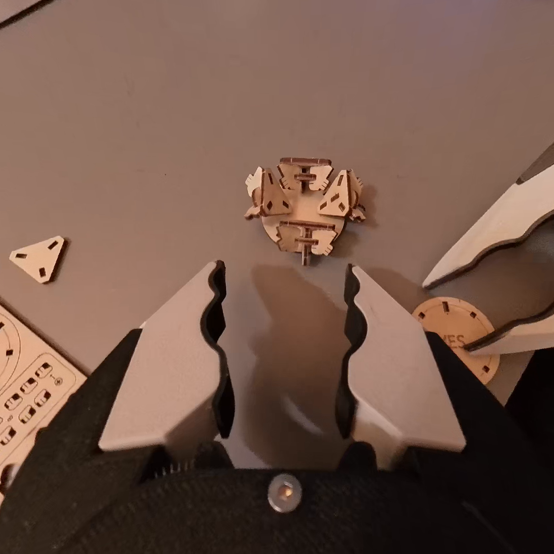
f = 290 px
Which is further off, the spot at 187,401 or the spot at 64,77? spot at 64,77
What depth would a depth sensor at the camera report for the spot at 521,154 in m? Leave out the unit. 0.211
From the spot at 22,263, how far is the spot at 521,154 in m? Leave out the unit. 0.338
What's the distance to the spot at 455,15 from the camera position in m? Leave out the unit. 0.270
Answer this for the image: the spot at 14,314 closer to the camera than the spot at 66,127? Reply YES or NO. YES.
